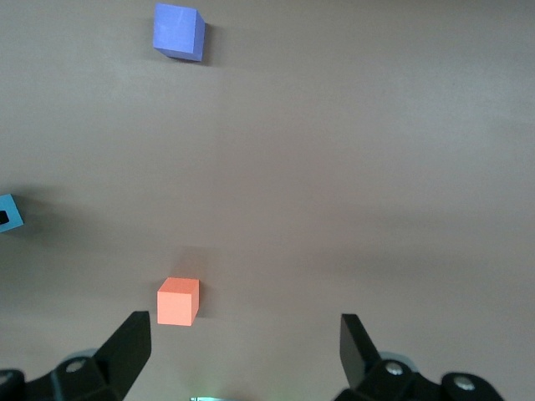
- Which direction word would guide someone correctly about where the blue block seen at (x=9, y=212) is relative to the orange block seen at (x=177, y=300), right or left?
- left
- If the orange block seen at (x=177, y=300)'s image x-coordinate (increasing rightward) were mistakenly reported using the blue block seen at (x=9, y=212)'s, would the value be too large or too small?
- too small
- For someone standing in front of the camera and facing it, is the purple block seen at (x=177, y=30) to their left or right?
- right
